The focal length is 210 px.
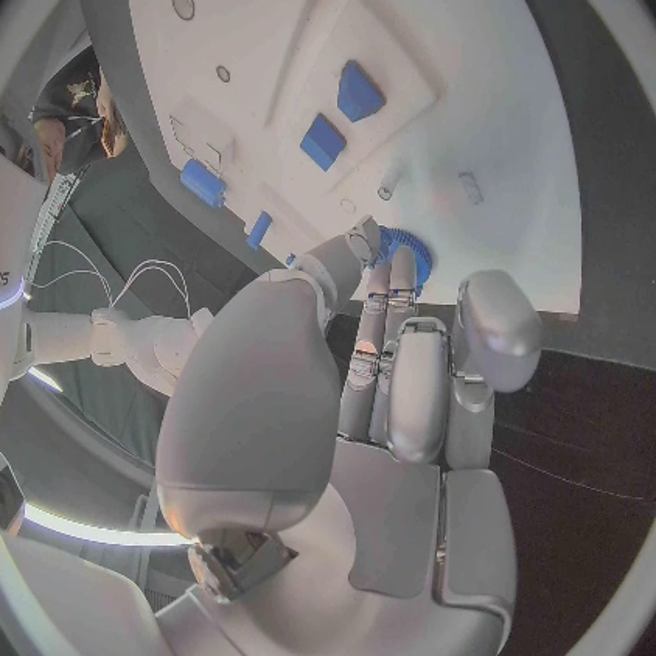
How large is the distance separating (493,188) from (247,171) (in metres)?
0.227

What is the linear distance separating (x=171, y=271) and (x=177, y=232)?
0.718ft

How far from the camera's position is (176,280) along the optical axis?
1073mm

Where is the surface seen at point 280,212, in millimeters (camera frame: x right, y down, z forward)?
(-57, -110, 233)

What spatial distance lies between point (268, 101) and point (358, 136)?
6.5cm

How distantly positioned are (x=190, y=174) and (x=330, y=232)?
20.5 centimetres

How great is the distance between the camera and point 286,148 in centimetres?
14.1

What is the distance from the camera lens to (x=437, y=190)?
110 mm

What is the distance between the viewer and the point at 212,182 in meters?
0.233

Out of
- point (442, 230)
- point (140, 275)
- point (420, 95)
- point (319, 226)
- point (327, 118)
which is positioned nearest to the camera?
point (420, 95)

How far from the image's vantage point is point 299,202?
0.654 feet

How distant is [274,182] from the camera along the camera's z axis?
19.1 centimetres

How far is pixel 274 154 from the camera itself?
15.4cm

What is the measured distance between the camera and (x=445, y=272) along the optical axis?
168 mm

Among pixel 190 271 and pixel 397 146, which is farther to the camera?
pixel 190 271

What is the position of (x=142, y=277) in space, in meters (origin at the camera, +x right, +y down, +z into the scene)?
(-1.121, -0.233, 0.963)

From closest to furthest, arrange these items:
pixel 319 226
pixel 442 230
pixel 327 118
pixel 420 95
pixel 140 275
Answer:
1. pixel 420 95
2. pixel 327 118
3. pixel 442 230
4. pixel 319 226
5. pixel 140 275

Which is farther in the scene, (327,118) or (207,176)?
(207,176)

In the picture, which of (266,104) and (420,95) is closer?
(420,95)

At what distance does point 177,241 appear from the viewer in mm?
1098

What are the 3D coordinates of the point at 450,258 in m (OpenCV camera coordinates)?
(0.100, -0.045, 0.151)

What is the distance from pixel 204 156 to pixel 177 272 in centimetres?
120.1

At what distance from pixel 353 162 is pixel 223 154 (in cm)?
13.4
